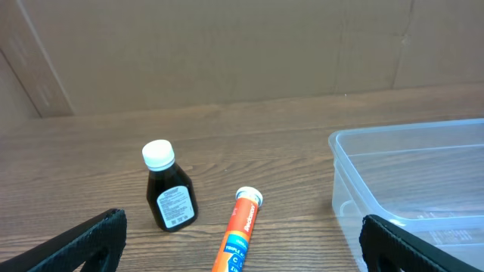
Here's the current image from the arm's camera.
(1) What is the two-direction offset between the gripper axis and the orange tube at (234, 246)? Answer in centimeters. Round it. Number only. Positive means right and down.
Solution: (-1, 13)
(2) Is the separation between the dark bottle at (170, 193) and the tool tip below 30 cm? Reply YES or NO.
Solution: YES.
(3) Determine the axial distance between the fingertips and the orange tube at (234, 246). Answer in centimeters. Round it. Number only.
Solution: 10
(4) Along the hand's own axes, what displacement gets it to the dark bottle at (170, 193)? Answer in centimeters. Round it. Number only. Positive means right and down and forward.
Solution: (-8, 10, 14)
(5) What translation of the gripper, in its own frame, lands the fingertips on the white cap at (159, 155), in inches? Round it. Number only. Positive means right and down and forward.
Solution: (-3, 2, 6)
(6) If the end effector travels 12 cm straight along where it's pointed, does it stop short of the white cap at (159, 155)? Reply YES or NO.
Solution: YES.
